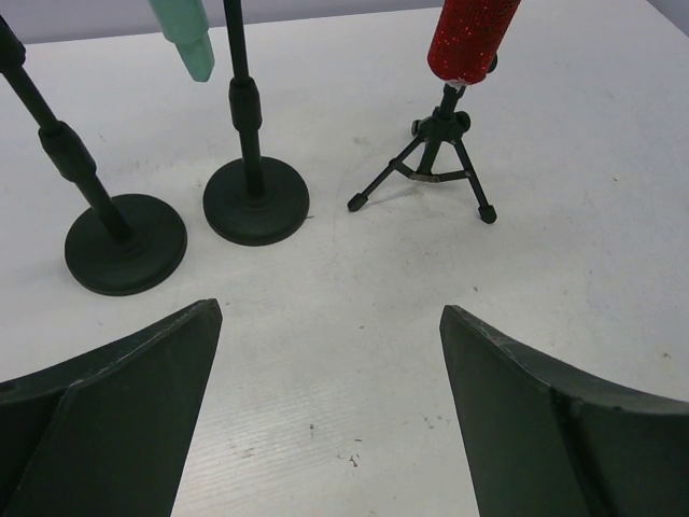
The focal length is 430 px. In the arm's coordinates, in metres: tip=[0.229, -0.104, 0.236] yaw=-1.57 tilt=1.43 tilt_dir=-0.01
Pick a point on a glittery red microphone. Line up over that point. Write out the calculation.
Glittery red microphone: at (472, 26)
Going straight down, the gripper lands at: (310, 429)
Gap right in the picture ≈ 0.071 m
Gap up in the picture ≈ 0.168 m
Picture right, in the arm's axes = (cos(yaw), sin(yaw)) = (cos(-1.57), sin(-1.57)) = (0.001, -1.000)
Picture up, in the arm's axes = (-sin(yaw), cos(yaw)) = (1.000, 0.001)
Move = gap right × picture right + gap up × picture up = 0.071 × (0.001, -1.000) + 0.168 × (1.000, 0.001) = (0.168, -0.071) m
Goal = tip + move = (0.229, -0.104) + (0.168, -0.071) = (0.397, -0.175) m
Length of the move = √(0.168² + (-0.071)²) = 0.182 m
Lined up to begin with (within 0.02 m)? 0.182 ≥ 0.02, so no
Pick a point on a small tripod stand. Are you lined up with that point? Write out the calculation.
Small tripod stand: at (446, 126)
Going straight down, the gripper lands at: (310, 429)
Gap right in the picture ≈ 0.109 m
Gap up in the picture ≈ 0.253 m
Picture right, in the arm's axes = (cos(yaw), sin(yaw)) = (cos(-1.57), sin(-1.57)) = (0.001, -1.000)
Picture up, in the arm's axes = (-sin(yaw), cos(yaw)) = (1.000, 0.001)
Move = gap right × picture right + gap up × picture up = 0.109 × (0.001, -1.000) + 0.253 × (1.000, 0.001) = (0.253, -0.109) m
Goal = tip + move = (0.229, -0.104) + (0.253, -0.109) = (0.482, -0.213) m
Length of the move = √(0.253² + (-0.109)²) = 0.275 m
Lined up (within 0.02 m)? 0.275 ≥ 0.02, so no
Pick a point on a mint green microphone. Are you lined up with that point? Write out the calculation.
Mint green microphone: at (183, 18)
Going straight down, the gripper lands at: (310, 429)
Gap right in the picture ≈ -0.099 m
Gap up in the picture ≈ 0.209 m
Picture right, in the arm's axes = (cos(yaw), sin(yaw)) = (cos(-1.57), sin(-1.57)) = (0.001, -1.000)
Picture up, in the arm's axes = (-sin(yaw), cos(yaw)) = (1.000, 0.001)
Move = gap right × picture right + gap up × picture up = -0.099 × (0.001, -1.000) + 0.209 × (1.000, 0.001) = (0.209, 0.099) m
Goal = tip + move = (0.229, -0.104) + (0.209, 0.099) = (0.438, -0.005) m
Length of the move = √(0.209² + 0.099²) = 0.231 m
Lined up (within 0.02 m)? 0.231 ≥ 0.02, so no
